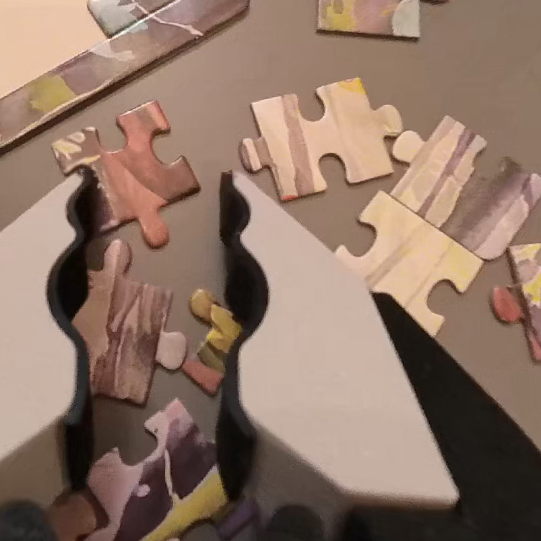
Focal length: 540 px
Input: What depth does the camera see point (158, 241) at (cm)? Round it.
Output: 15 centimetres.
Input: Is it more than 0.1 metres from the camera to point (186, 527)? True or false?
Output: True.
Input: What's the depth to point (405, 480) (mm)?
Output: 71 millimetres.
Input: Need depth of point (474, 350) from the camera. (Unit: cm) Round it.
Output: 16 centimetres.
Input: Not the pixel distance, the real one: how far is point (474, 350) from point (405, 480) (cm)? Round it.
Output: 10 centimetres.
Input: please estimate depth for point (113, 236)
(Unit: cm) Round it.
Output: 15 centimetres.
